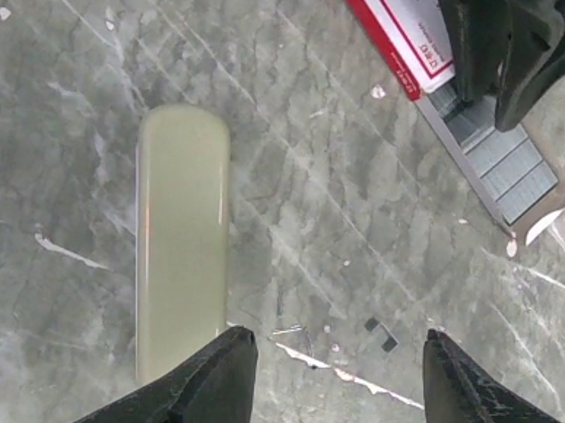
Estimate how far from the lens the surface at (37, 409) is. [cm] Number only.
23.6
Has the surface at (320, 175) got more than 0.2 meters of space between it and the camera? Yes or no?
yes
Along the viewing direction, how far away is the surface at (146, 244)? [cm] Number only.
20.3
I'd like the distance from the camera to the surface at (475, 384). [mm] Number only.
99
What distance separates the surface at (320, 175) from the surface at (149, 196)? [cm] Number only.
8.7
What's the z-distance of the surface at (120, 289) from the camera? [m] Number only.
0.247
